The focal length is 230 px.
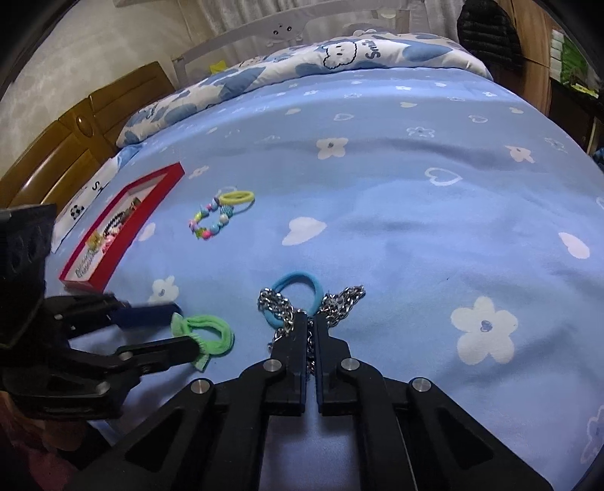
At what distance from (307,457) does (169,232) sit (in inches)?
10.97

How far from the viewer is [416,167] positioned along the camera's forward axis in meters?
0.206

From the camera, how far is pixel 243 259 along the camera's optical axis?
0.185 meters

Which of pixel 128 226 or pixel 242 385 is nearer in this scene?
pixel 242 385

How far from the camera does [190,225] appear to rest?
24.6 centimetres

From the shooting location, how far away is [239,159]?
33.7 cm

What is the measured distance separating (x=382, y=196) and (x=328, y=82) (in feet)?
2.114

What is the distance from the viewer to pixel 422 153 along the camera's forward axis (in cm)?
22.3

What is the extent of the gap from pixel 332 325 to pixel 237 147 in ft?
1.226

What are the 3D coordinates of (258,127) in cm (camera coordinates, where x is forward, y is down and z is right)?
(42.4, -27.5, -10.1)

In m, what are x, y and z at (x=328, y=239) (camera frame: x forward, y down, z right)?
(0.174, -0.015, 0.017)

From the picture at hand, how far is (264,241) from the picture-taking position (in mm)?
192

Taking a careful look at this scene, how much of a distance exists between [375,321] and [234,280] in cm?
10.8

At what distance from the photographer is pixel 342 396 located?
0.068m

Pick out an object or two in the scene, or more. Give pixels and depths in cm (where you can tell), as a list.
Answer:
- red tray [125, 227]: 26.6 cm
- green hair tie [206, 336]
- blue hair tie [296, 283]
- silver chain [340, 298]

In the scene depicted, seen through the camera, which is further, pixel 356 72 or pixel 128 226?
pixel 356 72

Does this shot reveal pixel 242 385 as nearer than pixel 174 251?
Yes

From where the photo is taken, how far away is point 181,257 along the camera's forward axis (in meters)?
0.213
